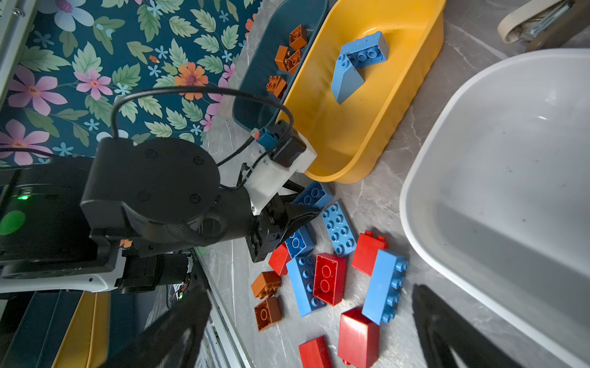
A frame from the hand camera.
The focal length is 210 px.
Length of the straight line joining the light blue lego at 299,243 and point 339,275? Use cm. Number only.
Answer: 7.2
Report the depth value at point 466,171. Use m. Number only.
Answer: 0.205
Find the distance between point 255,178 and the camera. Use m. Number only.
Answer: 0.214
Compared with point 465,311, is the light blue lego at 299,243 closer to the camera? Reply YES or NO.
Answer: NO
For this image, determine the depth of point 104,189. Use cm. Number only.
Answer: 12.3
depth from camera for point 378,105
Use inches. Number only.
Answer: 11.2
